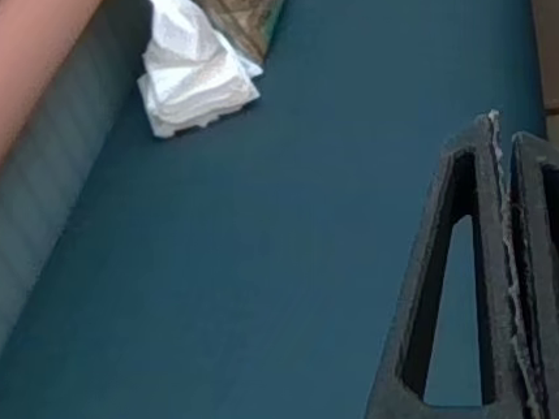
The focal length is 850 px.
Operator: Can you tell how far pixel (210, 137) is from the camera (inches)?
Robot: 39.9 in.
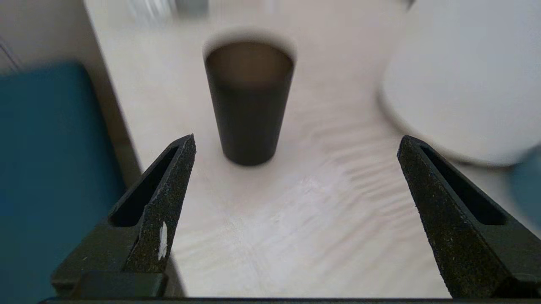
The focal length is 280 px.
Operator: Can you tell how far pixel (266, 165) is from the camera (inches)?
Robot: 12.5 in.
